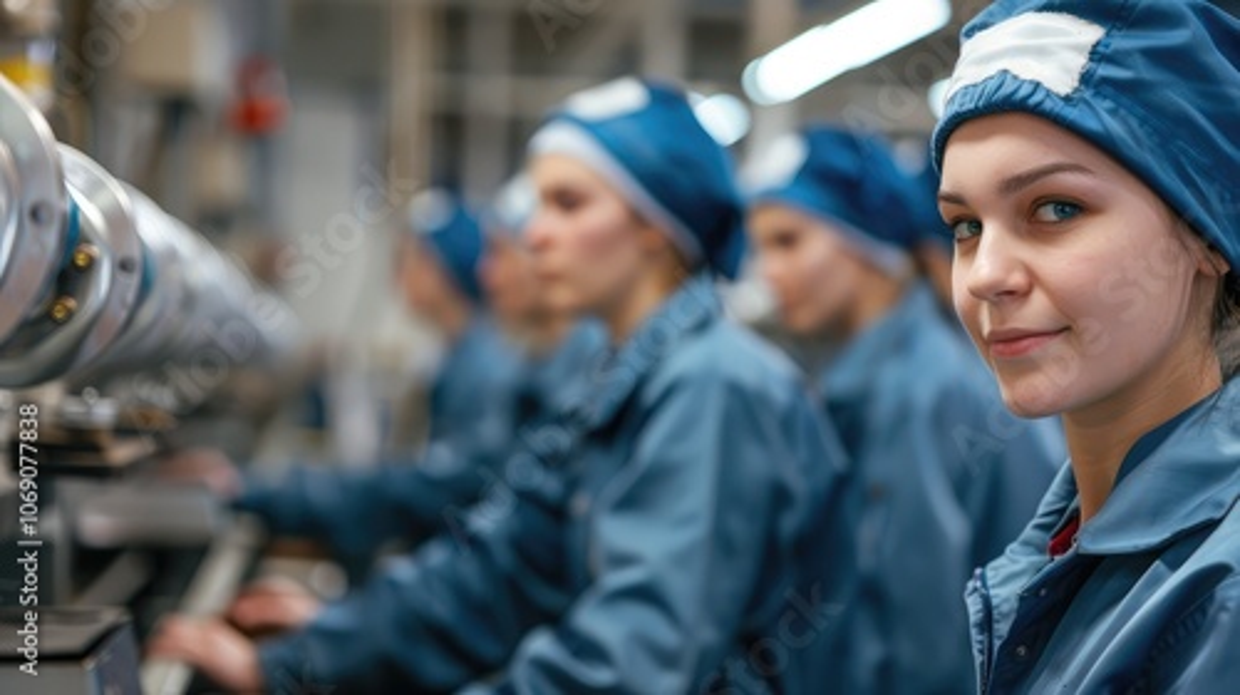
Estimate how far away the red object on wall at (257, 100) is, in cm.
579.1
